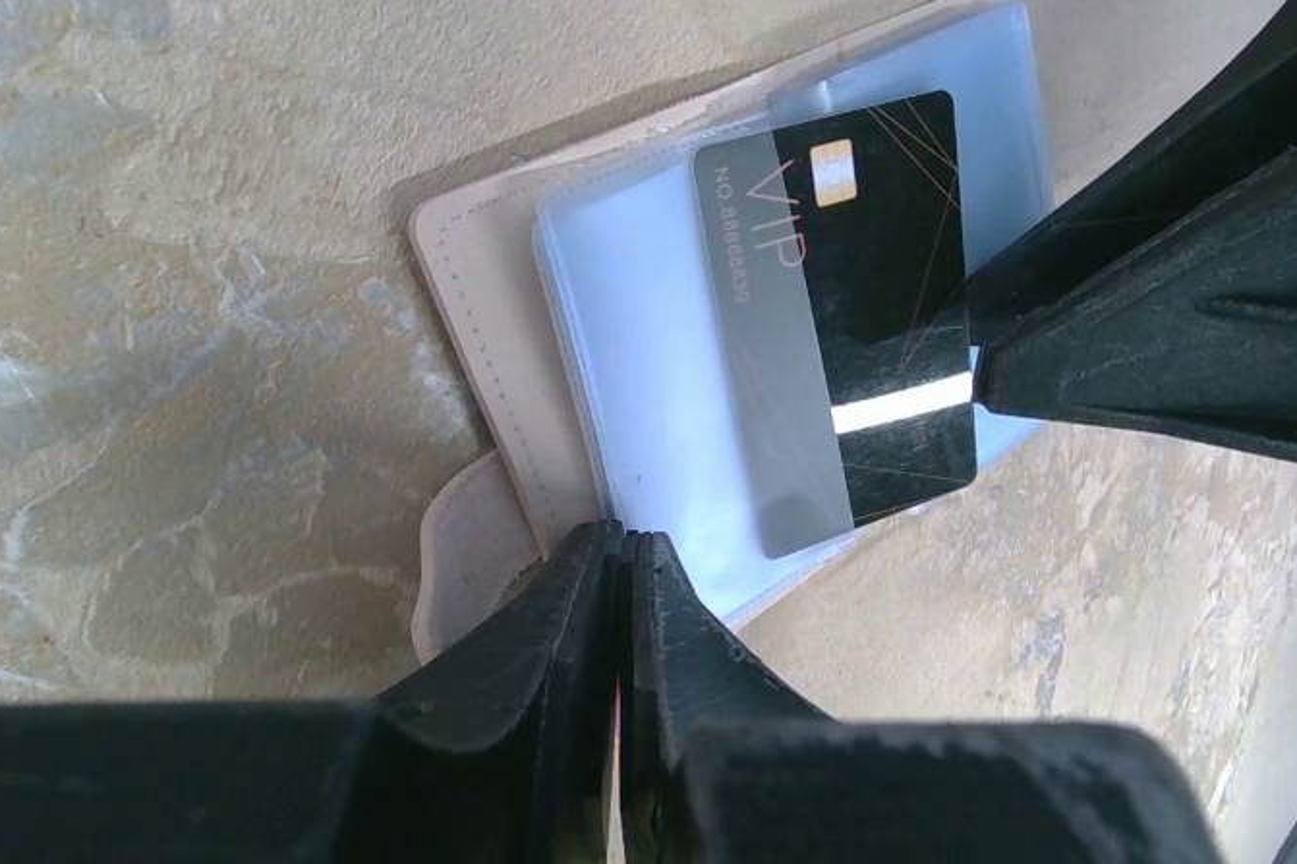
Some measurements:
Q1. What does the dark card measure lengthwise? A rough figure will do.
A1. 82 millimeters

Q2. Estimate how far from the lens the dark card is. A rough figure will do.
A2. 153 millimeters

